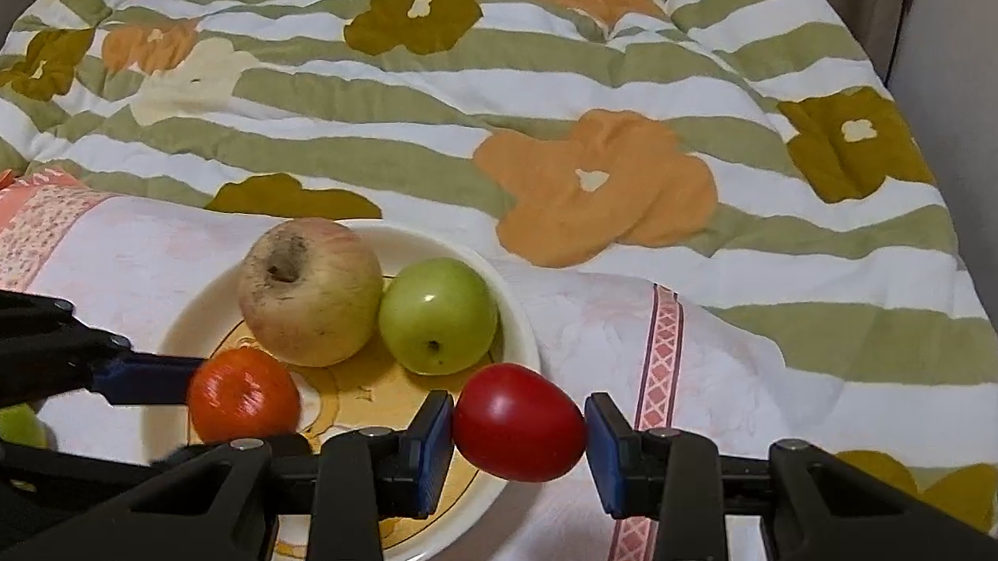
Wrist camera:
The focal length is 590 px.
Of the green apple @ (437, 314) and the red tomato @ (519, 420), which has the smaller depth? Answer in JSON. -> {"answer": "red tomato"}
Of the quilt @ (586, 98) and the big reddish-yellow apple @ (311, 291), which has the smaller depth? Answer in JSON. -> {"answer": "big reddish-yellow apple"}
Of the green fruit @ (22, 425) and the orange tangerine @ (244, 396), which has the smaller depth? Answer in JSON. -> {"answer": "orange tangerine"}
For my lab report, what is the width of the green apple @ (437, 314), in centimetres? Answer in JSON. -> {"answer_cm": 5.6}
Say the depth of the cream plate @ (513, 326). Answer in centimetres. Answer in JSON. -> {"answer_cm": 27.2}
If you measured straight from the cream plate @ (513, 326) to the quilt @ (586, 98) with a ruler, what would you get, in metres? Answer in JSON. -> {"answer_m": 0.532}
